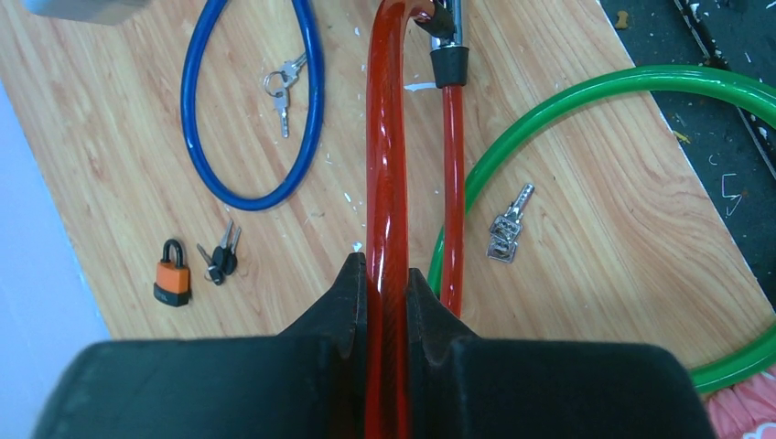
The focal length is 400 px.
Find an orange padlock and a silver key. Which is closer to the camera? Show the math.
Orange padlock: at (170, 287), depth ≈ 43.8 cm
Silver key: at (281, 93), depth ≈ 33.5 cm
Comparison: 33.5 < 43.8
Answer: silver key
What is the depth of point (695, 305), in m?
0.22
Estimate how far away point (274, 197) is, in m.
0.35
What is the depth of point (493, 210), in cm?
26.6
